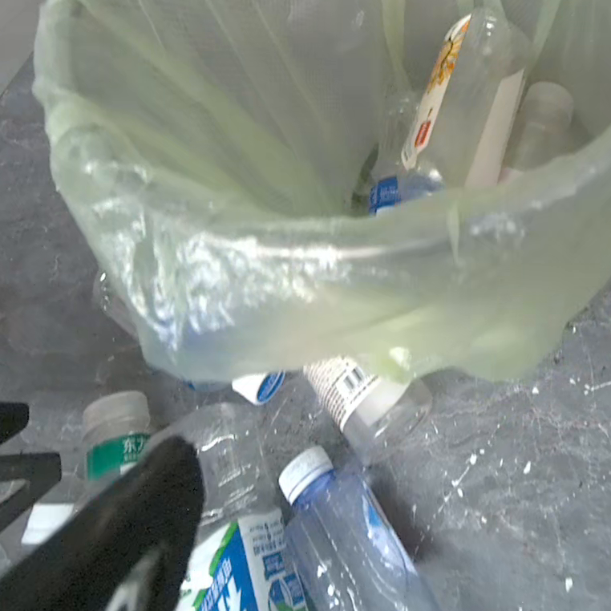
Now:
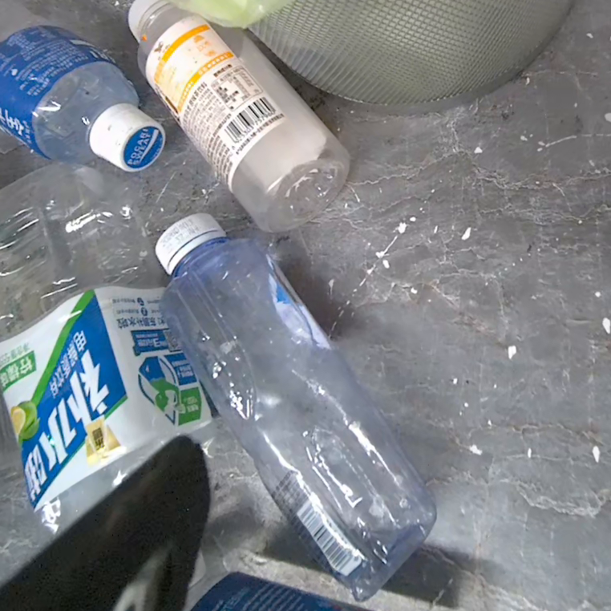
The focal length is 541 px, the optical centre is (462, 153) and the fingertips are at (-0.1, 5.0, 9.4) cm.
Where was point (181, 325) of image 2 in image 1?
[296, 548]
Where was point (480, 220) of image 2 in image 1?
[538, 455]
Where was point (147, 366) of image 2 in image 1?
[273, 589]
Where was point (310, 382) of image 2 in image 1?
[399, 606]
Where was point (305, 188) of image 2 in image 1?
[395, 422]
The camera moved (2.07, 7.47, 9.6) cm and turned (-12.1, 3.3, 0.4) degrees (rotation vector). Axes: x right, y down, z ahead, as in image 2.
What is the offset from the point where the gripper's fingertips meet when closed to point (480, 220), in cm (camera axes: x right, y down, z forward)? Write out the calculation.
In image 1: (538, 455)
Lens distortion: small, but non-square pixels can throw off triangulation
Depth by eye ≈ 29.9 cm
Right of the camera ≈ 1.0 cm
Down from the camera ≈ 3.5 cm
From the fingertips = (right, down, depth) - fingertips = (1.0, 3.5, 29.9) - (-0.1, 5.0, 9.4) = (1.1, -1.5, 20.5) cm
Would the fingertips close on that exact spot? no
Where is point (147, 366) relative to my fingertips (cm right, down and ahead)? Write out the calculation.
In image 1: (273, 589)
Lens distortion: small
Corrected for the turn = (273, 589) rotated by (12.1, -3.3, -0.4) degrees = (267, 433)
Shift in x = 267 - 147 = 120 px
Pixels from centre = 267 - 462 = -195 px
Depth = (focal length * move right - pixels from centre * move ahead) / shift = (541 * 2.07 - (-195) * 9.6) / 120 = (1119.87 - (-1872)) / 120 = 2991.87 / 120 = 24.9 cm
Right of the camera ≈ -14.5 cm
Down from the camera ≈ 9.2 cm
From the fingertips = (right, down, depth) - fingertips = (-14.5, 9.2, 24.9) - (-0.1, 5.0, 9.4) = (-14.4, 4.2, 15.5) cm
Would the fingertips close on that exact spot? no
